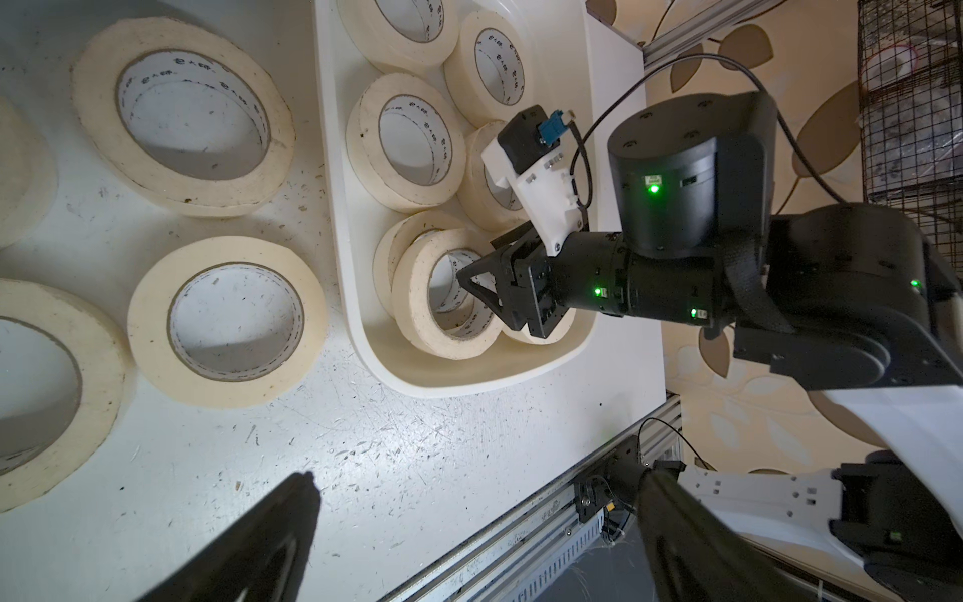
Current distance from fingertips to the art tape roll @ x=228, y=310 (millimetres)? No need to be exact. Use a full sentence.
The distance separating the art tape roll @ x=228, y=310 from the fingertips is 262mm.

